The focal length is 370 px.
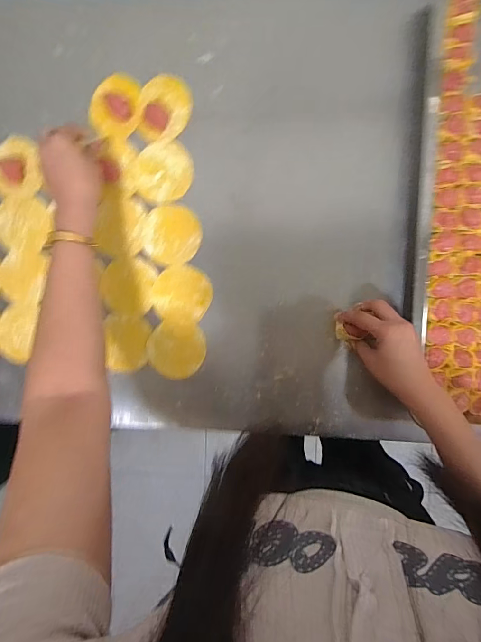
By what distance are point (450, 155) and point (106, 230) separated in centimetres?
46.7

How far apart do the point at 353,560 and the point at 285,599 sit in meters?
0.049

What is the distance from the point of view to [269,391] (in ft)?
1.738

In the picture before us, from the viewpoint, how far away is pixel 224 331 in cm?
53.4

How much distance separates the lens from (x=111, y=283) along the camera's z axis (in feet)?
1.749

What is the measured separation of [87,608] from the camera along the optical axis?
0.212m

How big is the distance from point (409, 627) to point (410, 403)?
0.257 meters

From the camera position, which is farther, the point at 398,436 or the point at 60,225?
the point at 398,436

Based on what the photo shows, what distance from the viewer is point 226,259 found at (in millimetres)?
520

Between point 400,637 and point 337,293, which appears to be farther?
point 337,293

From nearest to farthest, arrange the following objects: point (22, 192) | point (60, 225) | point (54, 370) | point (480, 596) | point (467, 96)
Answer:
point (480, 596)
point (54, 370)
point (60, 225)
point (467, 96)
point (22, 192)

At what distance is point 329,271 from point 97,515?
1.280 feet

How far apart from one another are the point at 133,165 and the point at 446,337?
0.481 m

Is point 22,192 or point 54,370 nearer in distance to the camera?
point 54,370

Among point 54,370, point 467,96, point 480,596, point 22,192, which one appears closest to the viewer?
point 480,596

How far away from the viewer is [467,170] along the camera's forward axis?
0.469 meters

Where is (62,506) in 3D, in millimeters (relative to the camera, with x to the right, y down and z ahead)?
(-120, 125, 252)

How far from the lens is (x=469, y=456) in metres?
0.387

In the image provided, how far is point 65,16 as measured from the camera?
546 mm

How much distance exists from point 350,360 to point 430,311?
11.9 centimetres

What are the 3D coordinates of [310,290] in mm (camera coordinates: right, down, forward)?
(97, -42, 515)

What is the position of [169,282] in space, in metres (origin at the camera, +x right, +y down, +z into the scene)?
(-0.102, -0.055, 0.534)

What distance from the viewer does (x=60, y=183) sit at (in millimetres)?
417
